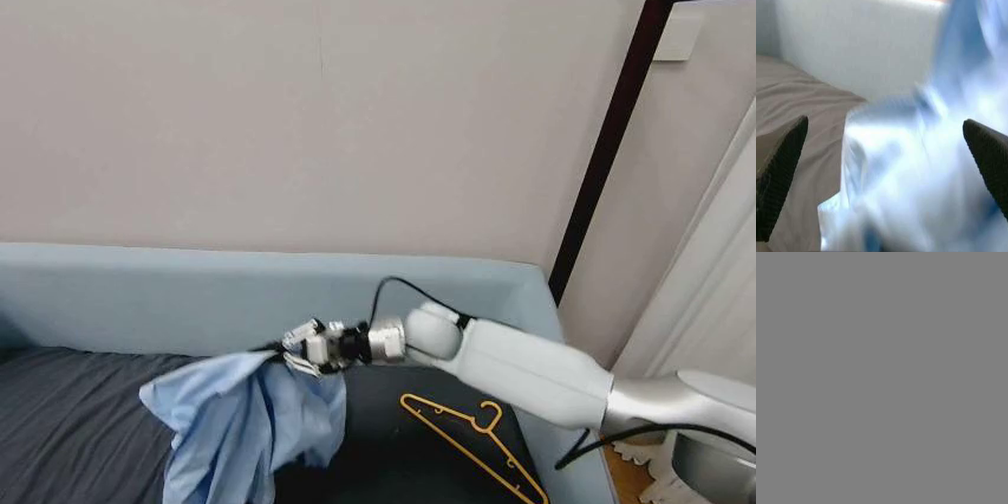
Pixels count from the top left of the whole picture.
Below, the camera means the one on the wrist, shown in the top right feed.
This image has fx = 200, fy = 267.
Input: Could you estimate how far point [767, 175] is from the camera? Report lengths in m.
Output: 0.08 meters.
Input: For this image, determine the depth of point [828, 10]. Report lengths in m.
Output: 0.88 meters.
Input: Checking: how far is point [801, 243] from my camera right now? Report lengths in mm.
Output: 328 millimeters.
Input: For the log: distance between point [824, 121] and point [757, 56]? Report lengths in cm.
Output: 69 centimeters.
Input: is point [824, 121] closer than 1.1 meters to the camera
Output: Yep.
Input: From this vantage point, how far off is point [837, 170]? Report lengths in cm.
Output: 44 centimeters.
